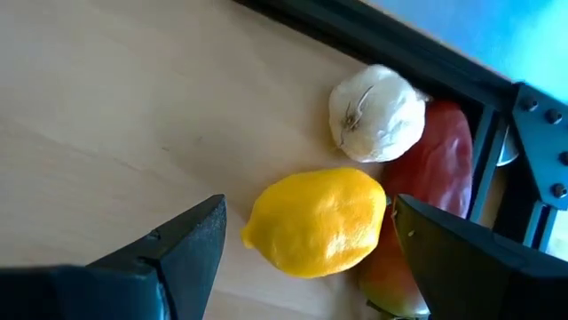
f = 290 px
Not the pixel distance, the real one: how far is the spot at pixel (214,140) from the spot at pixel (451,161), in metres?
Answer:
0.124 m
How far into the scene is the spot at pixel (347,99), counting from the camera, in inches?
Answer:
5.6 in
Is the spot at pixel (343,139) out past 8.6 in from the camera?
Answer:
no
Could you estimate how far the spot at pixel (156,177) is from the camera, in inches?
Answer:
5.7 in
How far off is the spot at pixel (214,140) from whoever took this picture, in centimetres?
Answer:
15.0 cm
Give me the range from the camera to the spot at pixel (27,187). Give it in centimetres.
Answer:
13.2 cm
